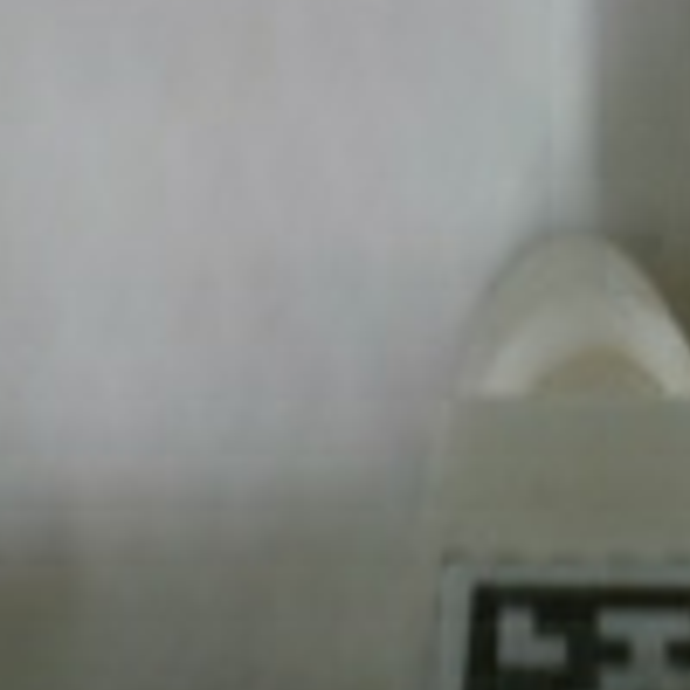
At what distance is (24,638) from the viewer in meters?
0.156

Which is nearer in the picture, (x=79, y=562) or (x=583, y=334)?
(x=583, y=334)

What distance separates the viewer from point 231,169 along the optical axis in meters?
0.146

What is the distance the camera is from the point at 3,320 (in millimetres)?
151

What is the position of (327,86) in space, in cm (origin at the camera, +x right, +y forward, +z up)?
(-0.2, 14.4, 1.9)

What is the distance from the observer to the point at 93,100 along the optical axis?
14.7cm

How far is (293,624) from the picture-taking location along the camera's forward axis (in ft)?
0.501

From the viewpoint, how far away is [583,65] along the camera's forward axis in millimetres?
140

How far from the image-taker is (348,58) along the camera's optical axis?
0.469 ft

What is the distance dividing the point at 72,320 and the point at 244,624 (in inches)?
1.26

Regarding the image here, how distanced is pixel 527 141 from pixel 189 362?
48 millimetres

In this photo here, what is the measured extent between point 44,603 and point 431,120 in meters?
0.064

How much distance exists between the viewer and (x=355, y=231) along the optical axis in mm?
146

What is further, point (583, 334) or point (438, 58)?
point (438, 58)

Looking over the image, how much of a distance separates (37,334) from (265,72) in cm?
3.6

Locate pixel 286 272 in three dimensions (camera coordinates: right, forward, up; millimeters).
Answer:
(-8, 147, 5)

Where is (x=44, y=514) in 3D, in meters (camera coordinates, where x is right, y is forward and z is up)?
(-0.040, 0.154, -0.013)

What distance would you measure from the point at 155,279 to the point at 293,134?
0.021 m

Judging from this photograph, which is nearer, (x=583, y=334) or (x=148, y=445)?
(x=583, y=334)

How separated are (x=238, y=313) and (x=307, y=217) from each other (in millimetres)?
12

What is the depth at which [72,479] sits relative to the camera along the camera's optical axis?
0.502ft
